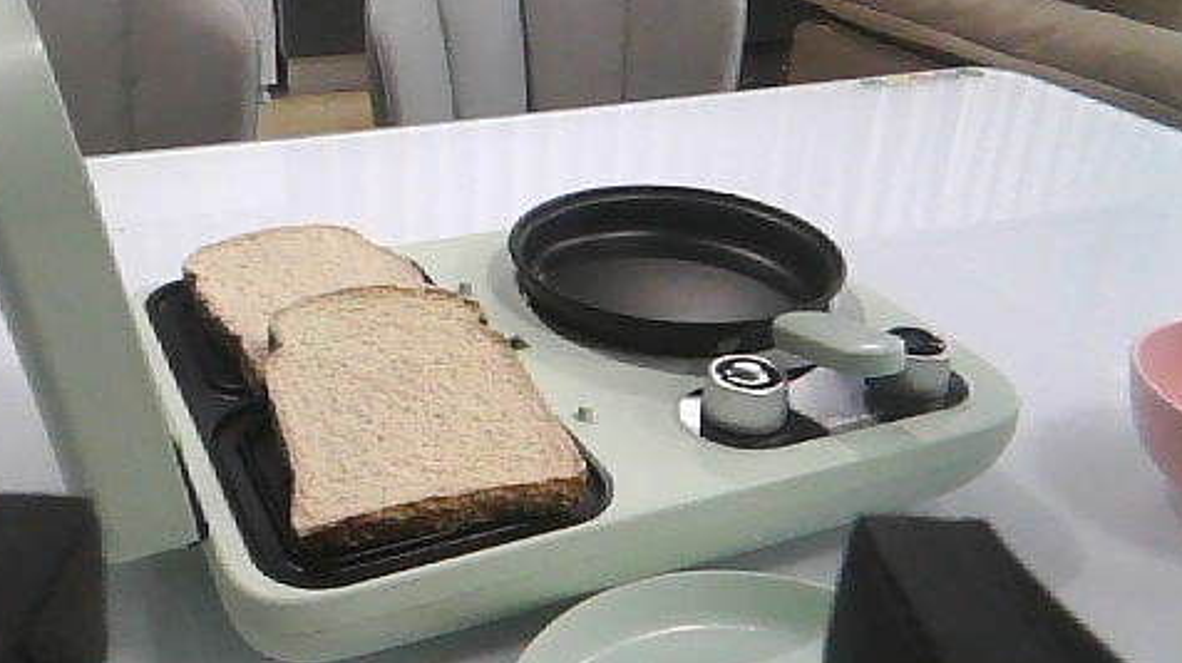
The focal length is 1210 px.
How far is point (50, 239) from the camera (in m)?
0.309
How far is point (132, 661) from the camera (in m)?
0.448
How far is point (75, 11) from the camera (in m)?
1.286
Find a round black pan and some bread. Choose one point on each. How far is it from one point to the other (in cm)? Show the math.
Round black pan: at (659, 271), depth ≈ 63.7 cm
Bread: at (415, 423), depth ≈ 45.7 cm
Difference across the image ≈ 13.4 cm
Depth difference = 63.7 - 45.7 = 18.0 cm
Distance = √(difference across the image² + depth difference²) = √(13.4² + 18.0²) = 22.4 cm
